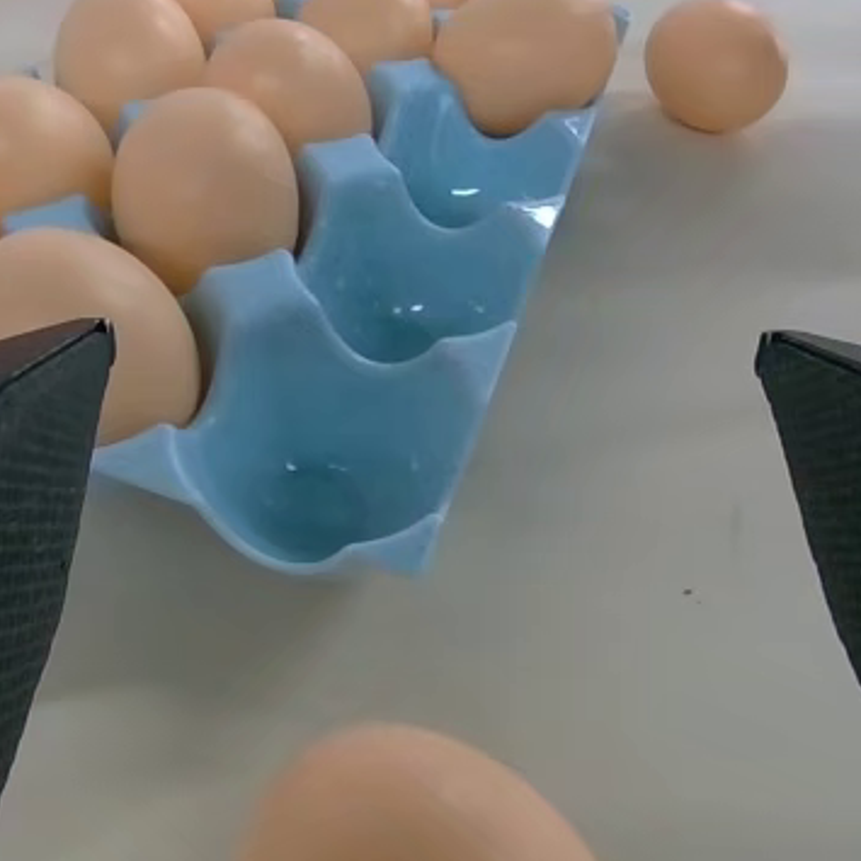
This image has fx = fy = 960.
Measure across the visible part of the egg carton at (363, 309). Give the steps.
Real span ~ 5.2 cm
Edge pixels: (240, 262), (503, 363)
Apparent span = sqrt((503 - 240)**2 + (363 - 262)**2) = 282 px
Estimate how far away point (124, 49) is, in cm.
23.9
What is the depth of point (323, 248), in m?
0.199
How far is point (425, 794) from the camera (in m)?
0.107
